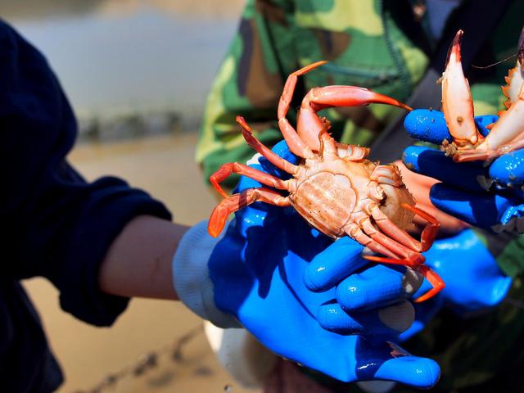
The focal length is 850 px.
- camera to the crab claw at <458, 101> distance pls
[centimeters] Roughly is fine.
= 52
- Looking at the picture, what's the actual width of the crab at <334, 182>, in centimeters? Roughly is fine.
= 16
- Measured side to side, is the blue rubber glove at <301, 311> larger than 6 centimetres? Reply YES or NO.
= YES
